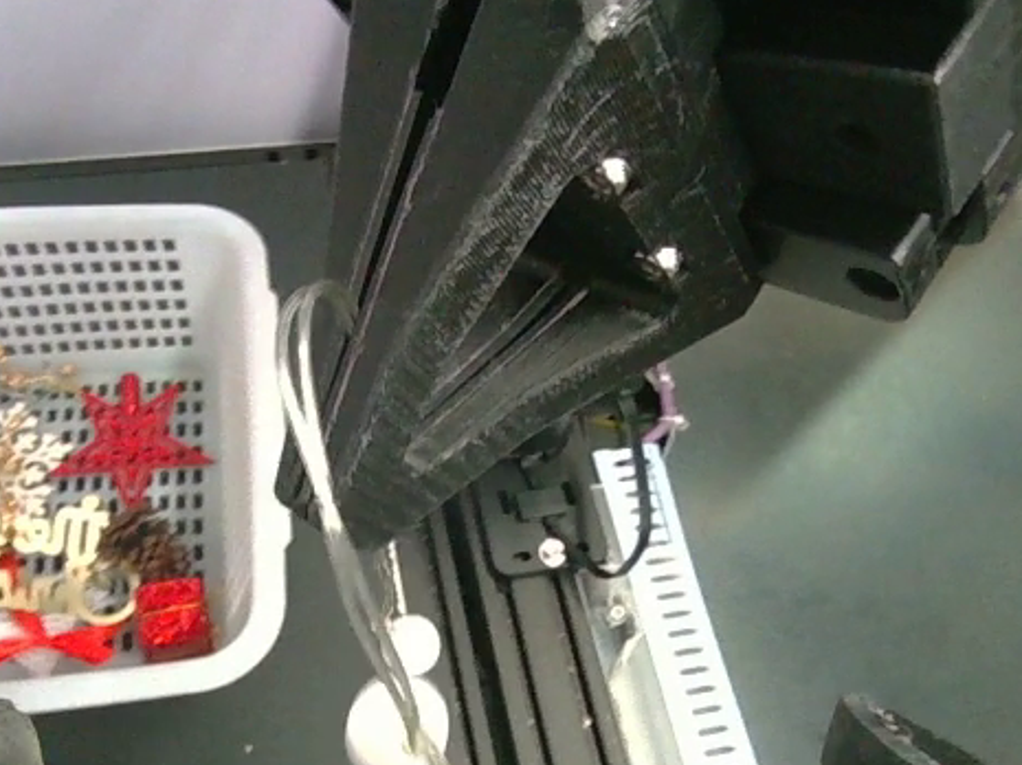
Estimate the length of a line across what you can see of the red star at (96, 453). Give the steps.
True span ≈ 7.0 cm
Opposite edges: (53, 472), (168, 424)
Span in the image = sqrt((168 - 53)^2 + (472 - 424)^2) = 125 px
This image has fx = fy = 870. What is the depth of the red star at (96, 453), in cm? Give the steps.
Distance from the camera = focal length * true span / span in the image = 870 * 7.0 / 125 = 48.7 cm
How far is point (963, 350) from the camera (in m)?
0.609
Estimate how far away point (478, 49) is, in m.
0.107
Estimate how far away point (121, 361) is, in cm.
52.7
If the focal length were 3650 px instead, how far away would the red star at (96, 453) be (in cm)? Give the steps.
Distance from the camera = focal length * true span / span in the image = 3650 * 7.0 / 125 = 204.4 cm
